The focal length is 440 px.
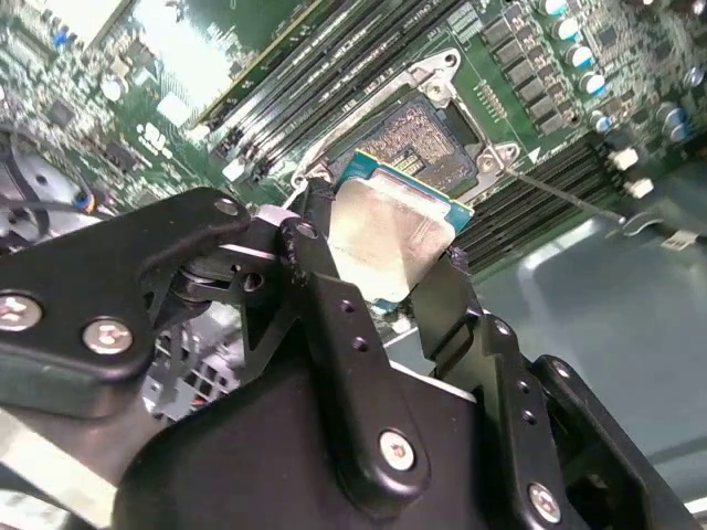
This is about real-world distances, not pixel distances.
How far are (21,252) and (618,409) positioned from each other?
0.20 meters

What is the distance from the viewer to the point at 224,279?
4.04 inches

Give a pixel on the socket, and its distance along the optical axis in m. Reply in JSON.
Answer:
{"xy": [425, 137], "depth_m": 0.213}

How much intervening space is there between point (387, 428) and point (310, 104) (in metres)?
0.18

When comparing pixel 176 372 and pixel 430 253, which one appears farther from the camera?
pixel 176 372

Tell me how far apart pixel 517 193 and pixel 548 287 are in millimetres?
54

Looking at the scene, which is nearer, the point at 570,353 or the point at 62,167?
the point at 570,353

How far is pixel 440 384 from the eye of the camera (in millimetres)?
92

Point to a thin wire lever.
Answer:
[558, 195]

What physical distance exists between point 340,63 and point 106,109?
4.62 inches

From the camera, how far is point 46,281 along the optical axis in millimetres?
62

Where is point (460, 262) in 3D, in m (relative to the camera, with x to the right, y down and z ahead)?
(0.036, 0.000, 0.146)

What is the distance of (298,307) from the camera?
0.09m

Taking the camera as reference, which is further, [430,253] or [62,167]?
[62,167]

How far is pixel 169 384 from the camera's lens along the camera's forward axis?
0.23m

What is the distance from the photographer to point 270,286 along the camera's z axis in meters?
0.11

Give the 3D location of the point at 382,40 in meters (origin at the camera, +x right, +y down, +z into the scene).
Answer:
(0.014, -0.098, 0.191)

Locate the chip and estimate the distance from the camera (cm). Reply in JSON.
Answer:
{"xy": [387, 234], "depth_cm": 14.3}

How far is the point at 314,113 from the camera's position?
21.0 centimetres

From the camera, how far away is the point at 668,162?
8.79 inches
